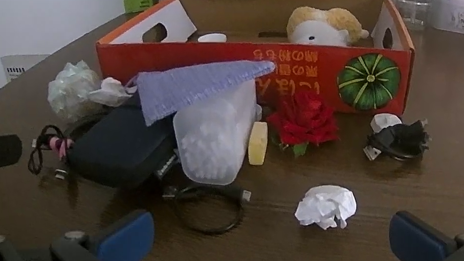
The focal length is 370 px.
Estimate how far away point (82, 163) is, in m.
0.23
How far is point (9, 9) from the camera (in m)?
1.00
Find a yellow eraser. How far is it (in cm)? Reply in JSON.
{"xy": [259, 135], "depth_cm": 29.2}
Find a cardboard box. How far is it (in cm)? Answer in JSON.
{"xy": [365, 77], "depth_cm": 32.8}
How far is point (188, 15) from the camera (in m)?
0.56
